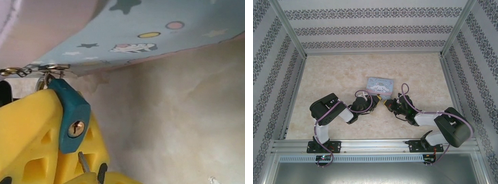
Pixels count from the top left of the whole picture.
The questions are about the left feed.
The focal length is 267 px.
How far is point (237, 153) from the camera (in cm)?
11.2
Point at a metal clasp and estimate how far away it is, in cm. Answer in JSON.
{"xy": [34, 70], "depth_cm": 12.4}
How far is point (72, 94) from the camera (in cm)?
11.2
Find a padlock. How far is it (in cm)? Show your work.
Position in the image: (68, 112)
Endpoints: (66, 82), (78, 147)
Apparent size = sqrt((78 - 66)^2 + (147 - 82)^2) = 66 px
Real size: about 2.9 cm
Depth = focal length * real size / apparent size = 267 * 2.9 / 66 = 11.7 cm
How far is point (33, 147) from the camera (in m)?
0.105
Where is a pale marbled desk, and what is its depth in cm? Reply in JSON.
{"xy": [208, 124], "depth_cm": 12.3}
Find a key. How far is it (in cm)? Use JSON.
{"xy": [83, 161], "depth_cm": 12.3}
